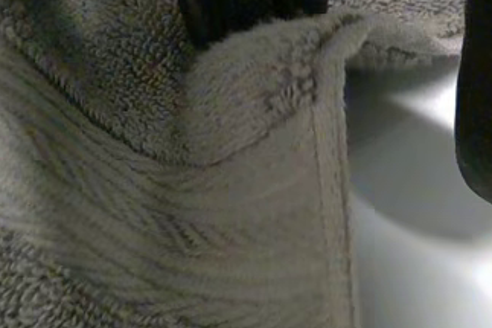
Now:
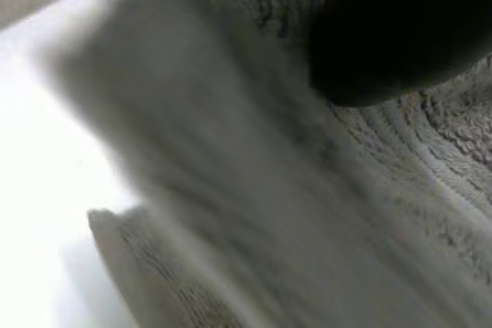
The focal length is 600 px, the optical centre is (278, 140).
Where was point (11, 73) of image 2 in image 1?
out of view
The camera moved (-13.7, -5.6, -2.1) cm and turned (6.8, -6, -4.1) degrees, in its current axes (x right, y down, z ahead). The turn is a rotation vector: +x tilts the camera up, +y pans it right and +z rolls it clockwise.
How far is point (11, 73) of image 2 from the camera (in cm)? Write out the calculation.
Match in image 1: out of view, so can't triangulate
Estimated depth ≈ 56.3 cm
